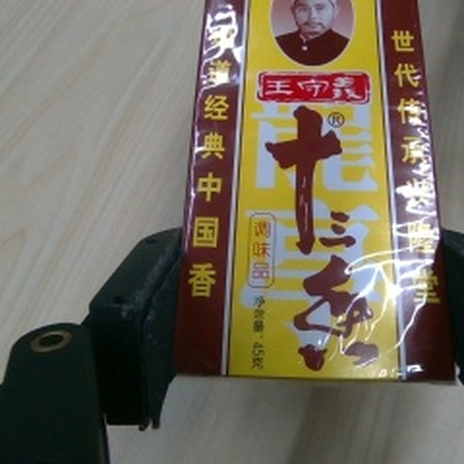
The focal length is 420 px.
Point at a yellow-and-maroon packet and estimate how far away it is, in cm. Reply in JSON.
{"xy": [312, 277], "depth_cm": 8.1}
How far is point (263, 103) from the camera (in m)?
0.090
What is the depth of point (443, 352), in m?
0.078
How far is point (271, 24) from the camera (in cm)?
9.6
